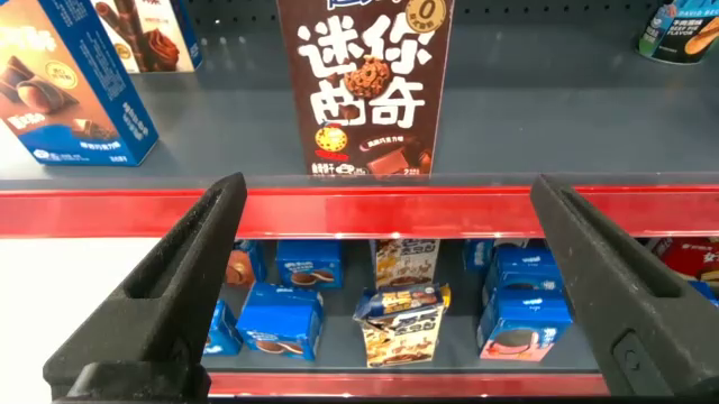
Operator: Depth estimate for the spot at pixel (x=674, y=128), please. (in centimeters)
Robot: Around 30.6 centimeters.
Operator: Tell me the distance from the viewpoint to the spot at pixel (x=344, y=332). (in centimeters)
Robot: 62.0 centimeters or so.
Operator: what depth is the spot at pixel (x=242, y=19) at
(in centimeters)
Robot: I'd say 45.9 centimeters.
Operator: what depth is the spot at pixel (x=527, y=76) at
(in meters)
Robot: Approximately 0.367 meters.
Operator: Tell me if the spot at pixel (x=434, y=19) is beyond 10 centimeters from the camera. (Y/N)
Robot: Y.
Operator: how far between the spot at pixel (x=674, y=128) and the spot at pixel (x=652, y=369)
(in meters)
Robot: The distance is about 0.330 meters.
